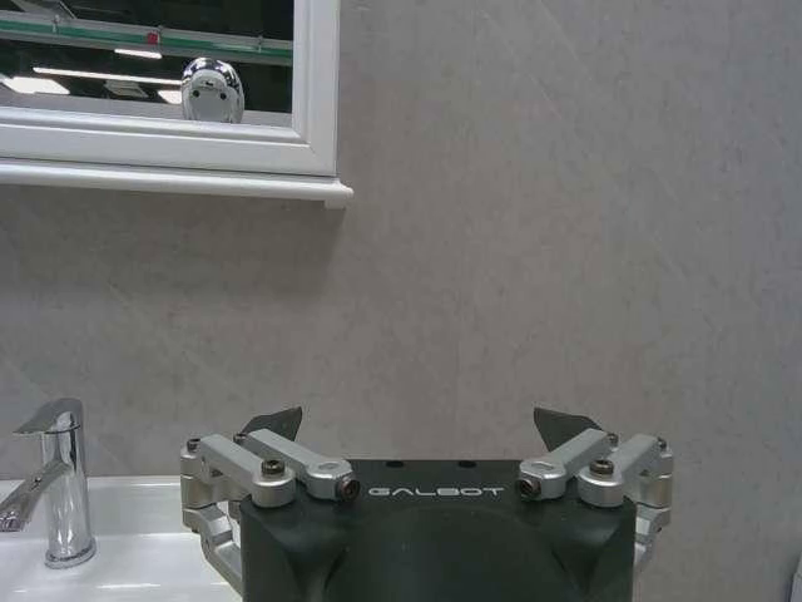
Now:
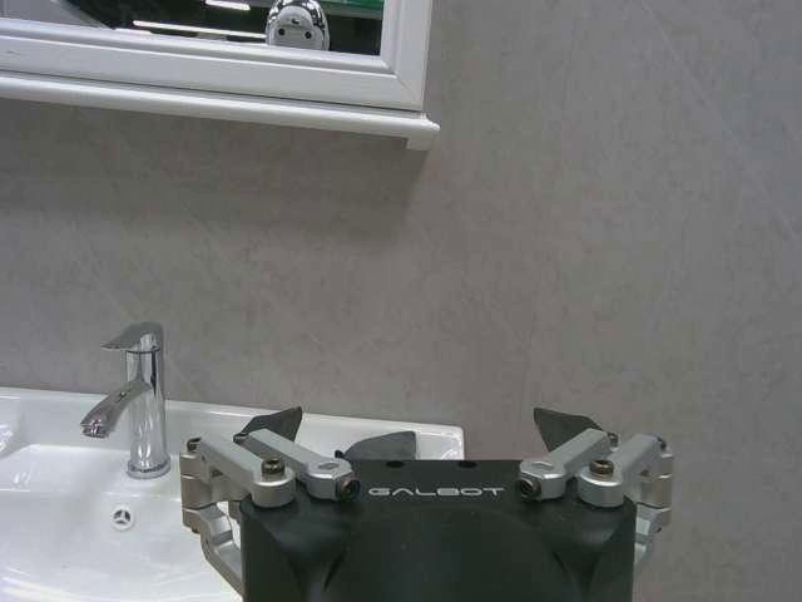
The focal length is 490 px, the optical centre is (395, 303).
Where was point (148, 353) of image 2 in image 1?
[66, 431]
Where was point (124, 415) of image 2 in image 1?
[41, 501]
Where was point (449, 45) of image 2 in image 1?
[358, 112]
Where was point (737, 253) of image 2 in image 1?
[629, 286]
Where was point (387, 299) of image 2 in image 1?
[316, 352]
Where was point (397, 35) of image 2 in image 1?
[307, 107]
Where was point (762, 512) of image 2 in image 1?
[677, 517]
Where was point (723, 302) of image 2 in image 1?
[623, 330]
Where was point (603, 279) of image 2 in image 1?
[517, 317]
